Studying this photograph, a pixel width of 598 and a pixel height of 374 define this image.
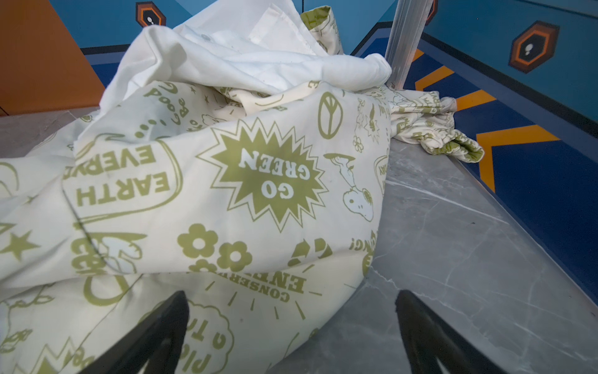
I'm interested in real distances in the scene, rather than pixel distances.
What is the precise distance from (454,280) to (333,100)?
17.4 cm

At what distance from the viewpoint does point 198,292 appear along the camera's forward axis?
0.122 m

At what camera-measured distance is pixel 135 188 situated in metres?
0.095

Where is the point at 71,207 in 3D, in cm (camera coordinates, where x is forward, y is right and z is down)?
(9.1, -9.6, 1.1)

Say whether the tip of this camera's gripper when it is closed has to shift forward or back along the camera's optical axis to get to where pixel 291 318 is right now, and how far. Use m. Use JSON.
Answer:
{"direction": "forward", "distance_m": 0.036}

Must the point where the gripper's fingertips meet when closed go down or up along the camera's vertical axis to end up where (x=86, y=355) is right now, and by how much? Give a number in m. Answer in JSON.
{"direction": "down", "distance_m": 0.028}

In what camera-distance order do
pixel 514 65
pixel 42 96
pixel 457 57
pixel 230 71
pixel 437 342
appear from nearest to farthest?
pixel 437 342
pixel 230 71
pixel 514 65
pixel 457 57
pixel 42 96

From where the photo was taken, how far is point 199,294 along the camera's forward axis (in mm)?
121

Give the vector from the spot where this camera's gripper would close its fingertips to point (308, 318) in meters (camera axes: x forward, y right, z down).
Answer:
(0.038, 0.011, 0.031)

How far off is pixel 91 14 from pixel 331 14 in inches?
15.17

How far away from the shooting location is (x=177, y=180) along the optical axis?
0.323 feet

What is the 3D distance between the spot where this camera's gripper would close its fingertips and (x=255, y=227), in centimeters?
3.8

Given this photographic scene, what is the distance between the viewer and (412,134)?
27.9 cm

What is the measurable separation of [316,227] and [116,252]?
0.330 feet

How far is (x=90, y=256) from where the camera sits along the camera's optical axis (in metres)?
0.092

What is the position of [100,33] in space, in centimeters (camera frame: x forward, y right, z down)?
(35.4, -32.3, -23.3)

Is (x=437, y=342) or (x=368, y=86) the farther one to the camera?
(x=368, y=86)

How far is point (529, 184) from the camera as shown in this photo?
0.252 m

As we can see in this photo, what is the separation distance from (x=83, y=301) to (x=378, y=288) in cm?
19.4

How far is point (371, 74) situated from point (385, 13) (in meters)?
0.244

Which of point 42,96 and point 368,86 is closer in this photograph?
point 368,86

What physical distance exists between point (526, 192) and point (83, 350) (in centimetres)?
42.0

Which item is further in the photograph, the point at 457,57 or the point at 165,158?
the point at 457,57

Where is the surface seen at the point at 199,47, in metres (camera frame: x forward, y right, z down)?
(0.149, -0.065, -0.089)

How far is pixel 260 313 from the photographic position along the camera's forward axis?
126 mm

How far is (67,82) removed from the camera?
0.395 meters

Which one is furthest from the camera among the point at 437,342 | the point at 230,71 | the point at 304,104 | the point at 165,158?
the point at 230,71
